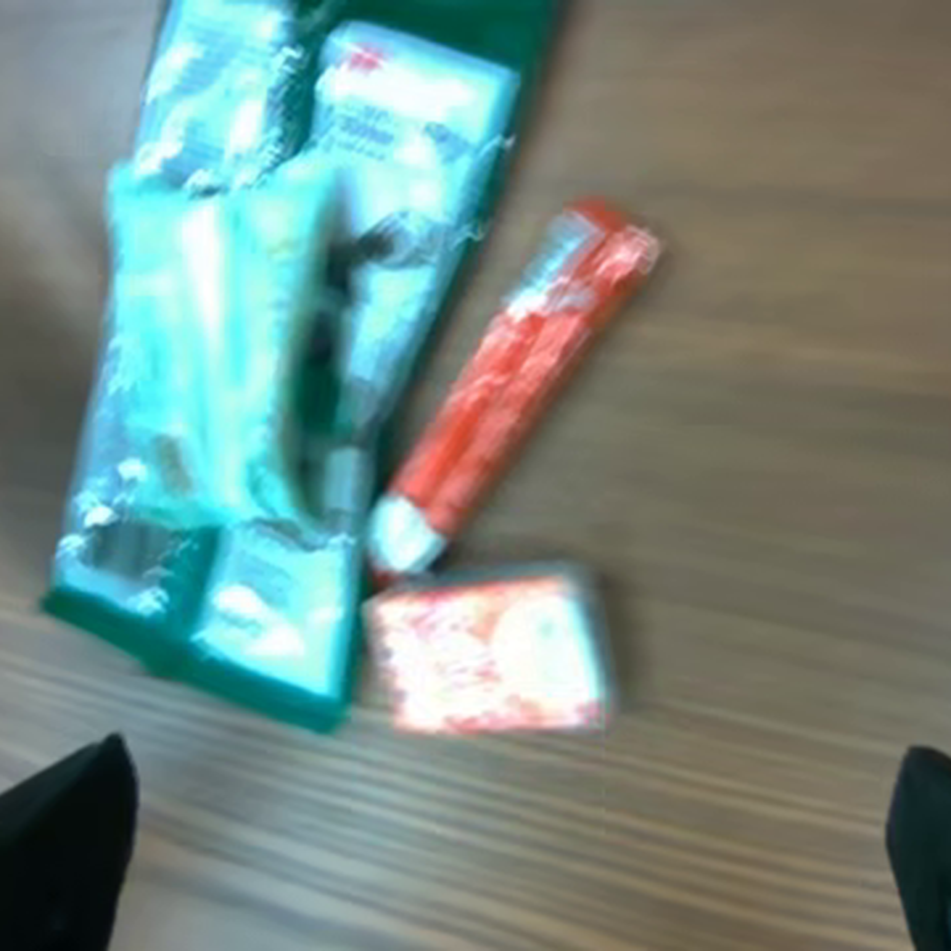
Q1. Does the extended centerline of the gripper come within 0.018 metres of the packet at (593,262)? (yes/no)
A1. no

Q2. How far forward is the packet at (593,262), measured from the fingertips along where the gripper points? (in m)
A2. ~0.202 metres

